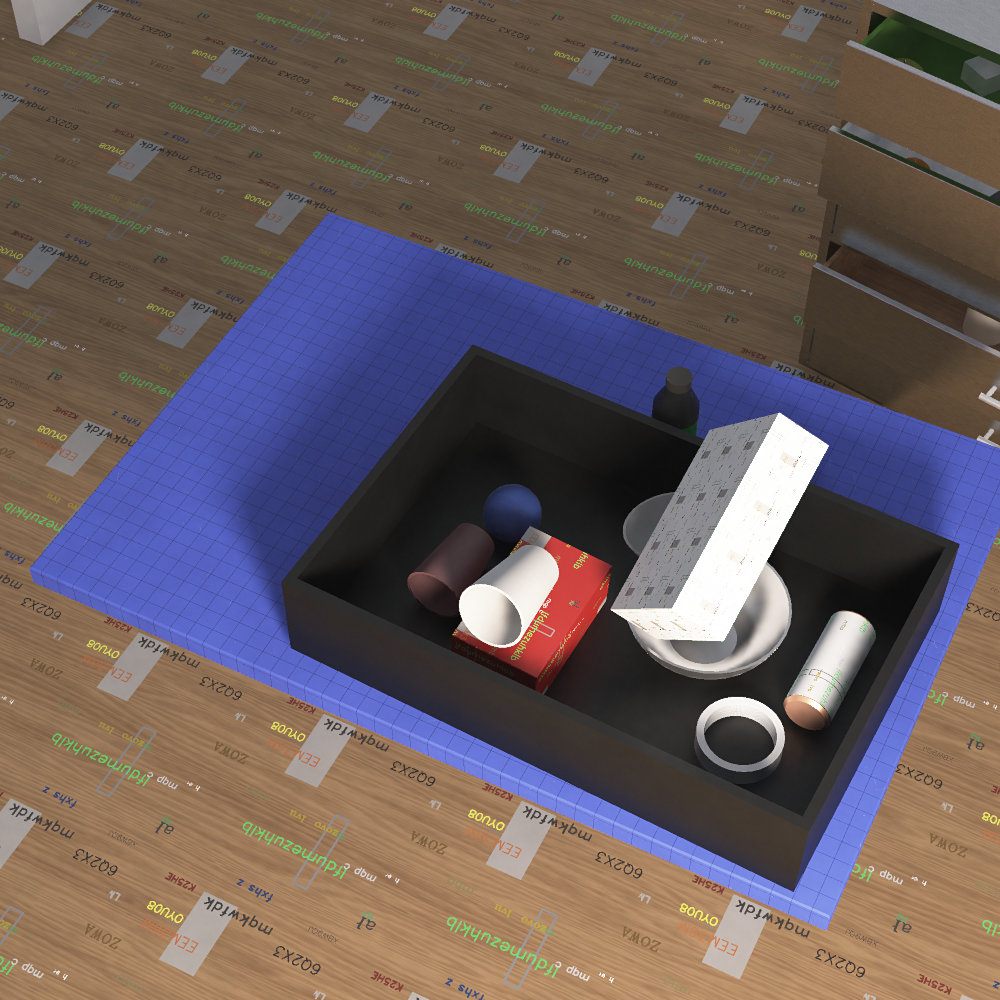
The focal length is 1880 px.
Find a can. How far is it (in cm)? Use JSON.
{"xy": [830, 670], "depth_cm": 197.7}
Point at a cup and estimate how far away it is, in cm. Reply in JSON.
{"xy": [451, 570], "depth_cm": 204.4}
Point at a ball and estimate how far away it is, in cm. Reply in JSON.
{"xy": [511, 512], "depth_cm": 210.5}
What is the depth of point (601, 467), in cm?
220.9
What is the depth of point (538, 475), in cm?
221.8
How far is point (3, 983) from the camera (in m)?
2.604
